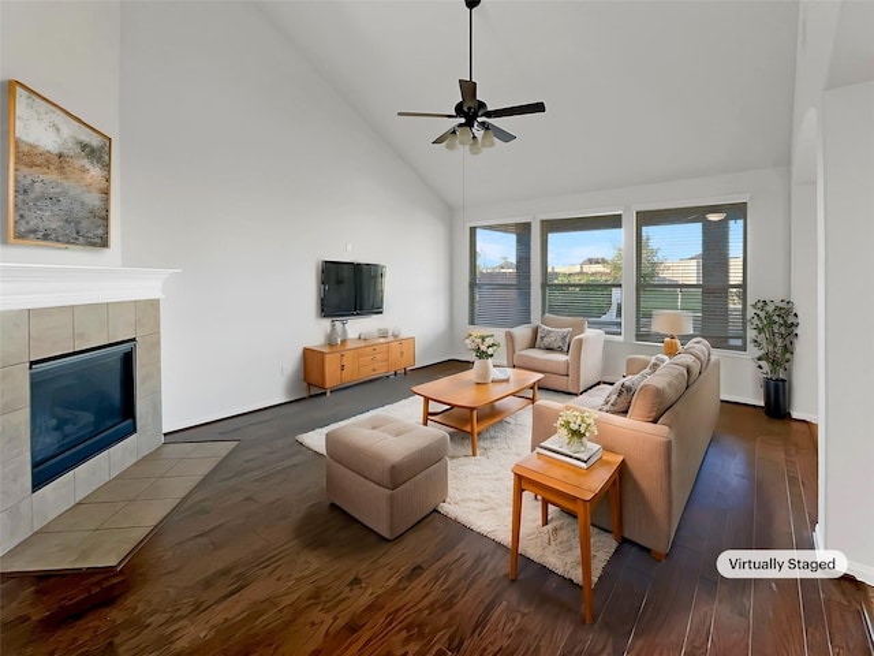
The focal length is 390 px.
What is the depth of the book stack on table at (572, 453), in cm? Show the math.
Edges: (543, 441), (598, 459)
Physical size ≈ 28.0 cm
Apparent size = √((598 − 543)² + (459 − 441)²) = 58 px
Distance from the camera = focal length × physical size ÷ apparent size = 390 × 28.0 ÷ 58 = 188.3 cm
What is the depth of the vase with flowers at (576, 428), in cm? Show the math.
Edges: (576, 407), (576, 450)
Physical size ≈ 20.9 cm
Apparent size = 450 − 407 = 43 px
Distance from the camera = focal length × physical size ÷ apparent size = 390 × 20.9 ÷ 43 = 189.6 cm
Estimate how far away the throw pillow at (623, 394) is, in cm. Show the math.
Edges: (646, 369), (616, 414)
Physical size ≈ 31.3 cm
Apparent size = √((646 − 616)² + (414 − 369)²) = 54 px
Distance from the camera = focal length × physical size ÷ apparent size = 390 × 31.3 ÷ 54 = 226.1 cm
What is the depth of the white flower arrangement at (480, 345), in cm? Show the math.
Edges: (465, 344), (500, 344)
Physical size ≈ 33.6 cm
Apparent size = 500 − 465 = 35 px
Distance from the camera = focal length × physical size ÷ apparent size = 390 × 33.6 ÷ 35 = 374.4 cm
